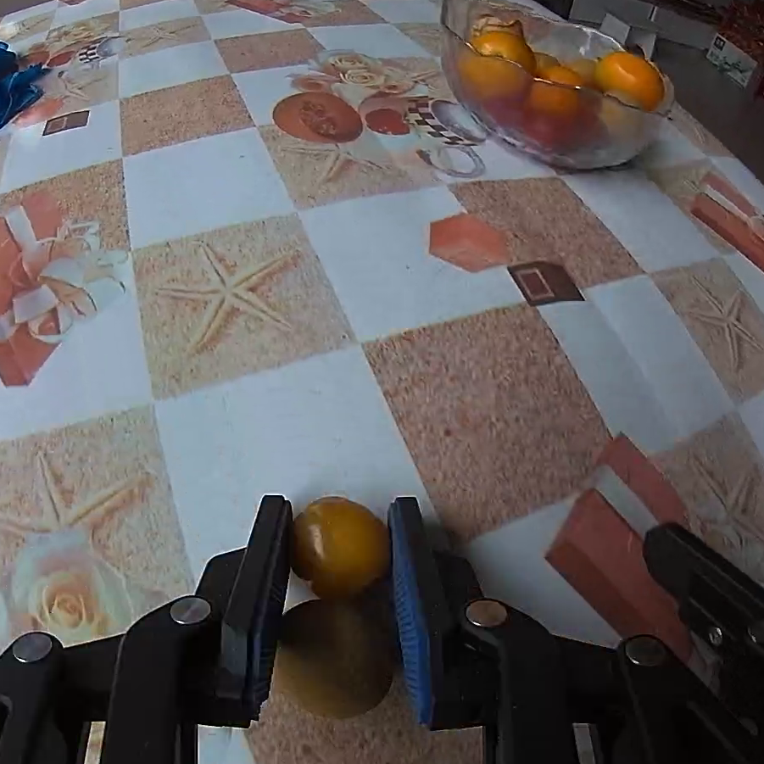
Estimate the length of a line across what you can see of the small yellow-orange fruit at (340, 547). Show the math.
Physical span ≈ 2.2 cm
Opposite edges: (340, 496), (340, 598)
Apparent span = 598 − 496 = 102 px
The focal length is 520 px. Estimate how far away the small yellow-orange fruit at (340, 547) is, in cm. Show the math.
Distance from the camera = focal length × physical span / apparent span = 520 × 2.2 / 102 = 11.2 cm
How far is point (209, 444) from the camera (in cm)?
13.9
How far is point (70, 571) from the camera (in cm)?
11.7
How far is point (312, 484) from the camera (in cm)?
13.5
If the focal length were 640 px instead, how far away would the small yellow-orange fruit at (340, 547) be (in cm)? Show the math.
Distance from the camera = focal length × physical span / apparent span = 640 × 2.2 / 102 = 13.8 cm
